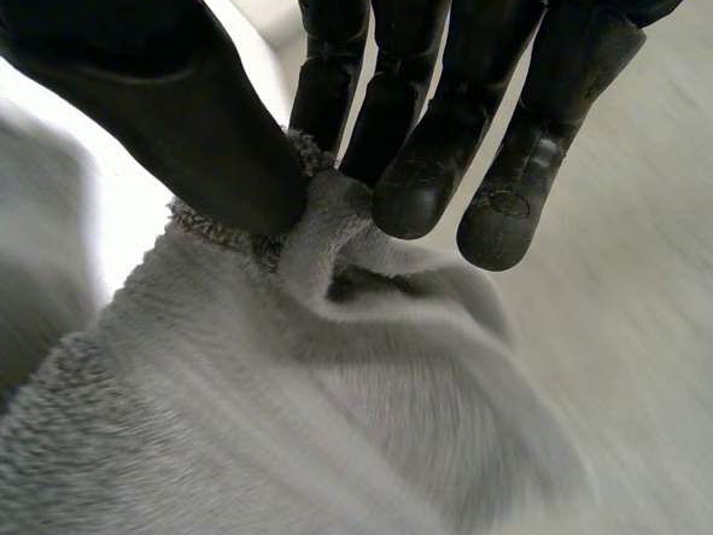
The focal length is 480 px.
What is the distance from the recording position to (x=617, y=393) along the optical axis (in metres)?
0.524

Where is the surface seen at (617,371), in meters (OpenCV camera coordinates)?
(0.287, 0.115, 0.529)

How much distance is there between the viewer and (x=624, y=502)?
49.8cm

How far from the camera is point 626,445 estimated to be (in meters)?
0.509

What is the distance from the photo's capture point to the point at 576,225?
58.1 cm

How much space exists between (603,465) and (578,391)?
79mm

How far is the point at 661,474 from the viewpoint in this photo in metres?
0.491

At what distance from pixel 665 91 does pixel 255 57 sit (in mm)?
581

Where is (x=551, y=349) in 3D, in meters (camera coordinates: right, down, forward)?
(0.229, 0.096, 0.561)

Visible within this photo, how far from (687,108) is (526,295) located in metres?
0.283

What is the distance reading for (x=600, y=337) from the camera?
54.3cm

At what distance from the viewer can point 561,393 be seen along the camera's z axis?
1.791ft

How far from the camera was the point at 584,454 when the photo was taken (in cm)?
52.3

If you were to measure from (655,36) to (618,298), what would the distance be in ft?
1.083

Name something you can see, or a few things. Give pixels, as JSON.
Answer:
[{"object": "towel", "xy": [276, 442]}]
